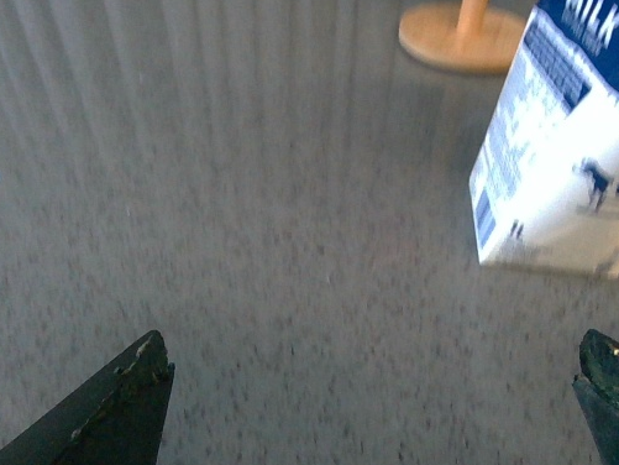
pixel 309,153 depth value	13 inches
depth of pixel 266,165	13 inches
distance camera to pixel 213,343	9 inches
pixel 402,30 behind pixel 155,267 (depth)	8 inches
